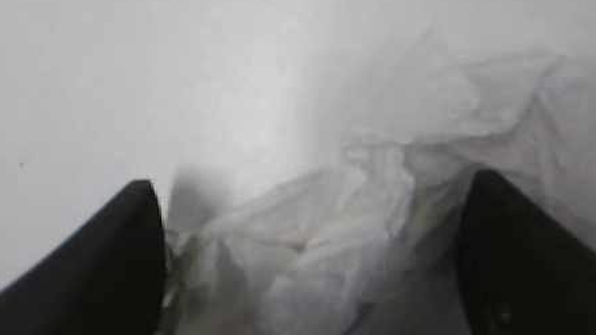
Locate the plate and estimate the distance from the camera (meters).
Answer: No plate visible.
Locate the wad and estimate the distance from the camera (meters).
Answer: x=346, y=229, 0.113 meters
